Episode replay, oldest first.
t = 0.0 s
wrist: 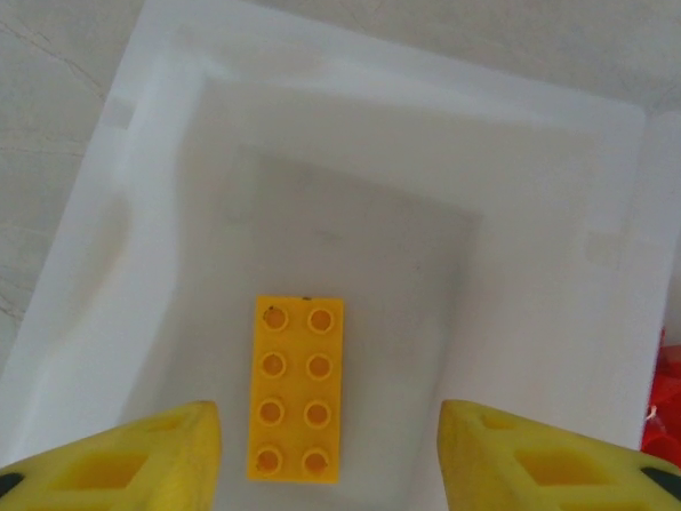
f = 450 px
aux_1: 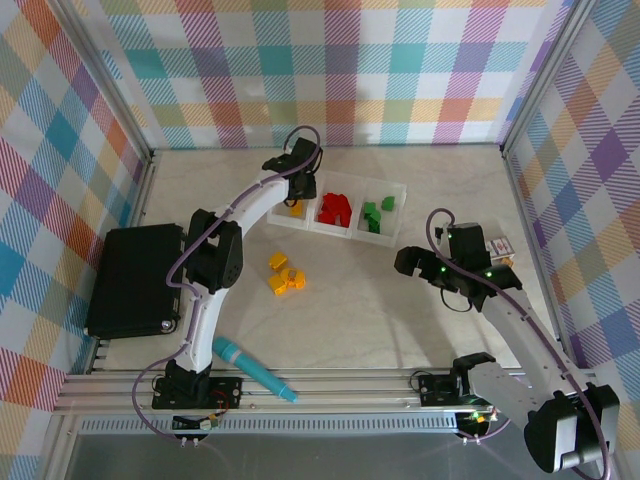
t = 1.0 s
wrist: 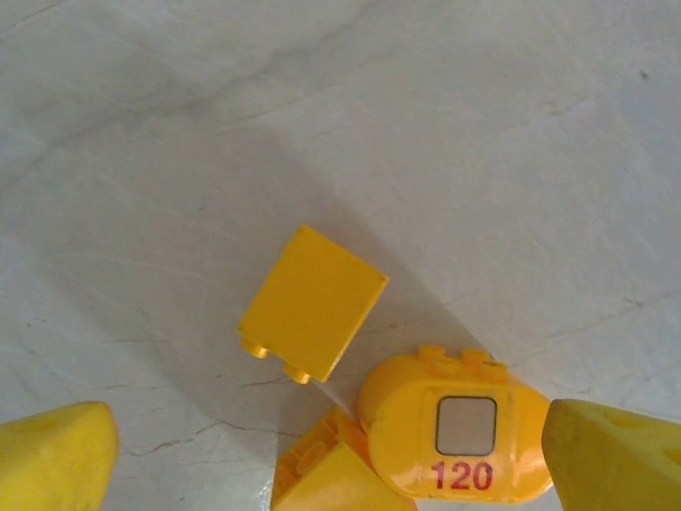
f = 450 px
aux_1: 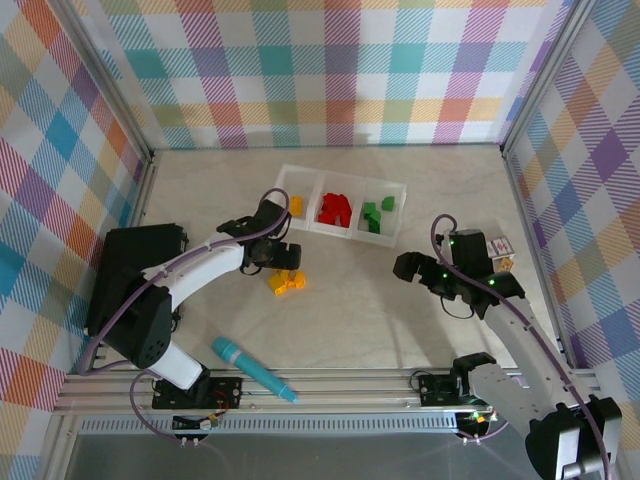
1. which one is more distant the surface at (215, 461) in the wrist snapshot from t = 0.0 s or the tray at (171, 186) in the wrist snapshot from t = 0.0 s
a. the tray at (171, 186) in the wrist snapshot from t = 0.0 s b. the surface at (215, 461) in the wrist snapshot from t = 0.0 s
a. the tray at (171, 186) in the wrist snapshot from t = 0.0 s
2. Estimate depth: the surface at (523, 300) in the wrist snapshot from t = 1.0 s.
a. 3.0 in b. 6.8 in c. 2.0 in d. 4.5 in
b. 6.8 in
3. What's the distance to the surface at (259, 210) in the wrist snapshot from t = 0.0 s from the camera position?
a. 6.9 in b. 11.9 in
a. 6.9 in
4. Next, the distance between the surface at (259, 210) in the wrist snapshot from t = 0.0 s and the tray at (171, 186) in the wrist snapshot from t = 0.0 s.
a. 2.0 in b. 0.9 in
a. 2.0 in
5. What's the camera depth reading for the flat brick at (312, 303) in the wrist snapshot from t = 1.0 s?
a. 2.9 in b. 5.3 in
b. 5.3 in
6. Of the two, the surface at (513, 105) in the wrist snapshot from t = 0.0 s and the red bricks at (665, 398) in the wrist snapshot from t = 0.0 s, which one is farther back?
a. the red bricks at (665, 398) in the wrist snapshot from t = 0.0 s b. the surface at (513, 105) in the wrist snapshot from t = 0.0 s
a. the red bricks at (665, 398) in the wrist snapshot from t = 0.0 s
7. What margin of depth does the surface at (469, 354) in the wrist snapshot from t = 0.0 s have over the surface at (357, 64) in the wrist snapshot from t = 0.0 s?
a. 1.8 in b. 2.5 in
b. 2.5 in
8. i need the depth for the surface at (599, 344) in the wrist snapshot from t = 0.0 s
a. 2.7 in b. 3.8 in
b. 3.8 in
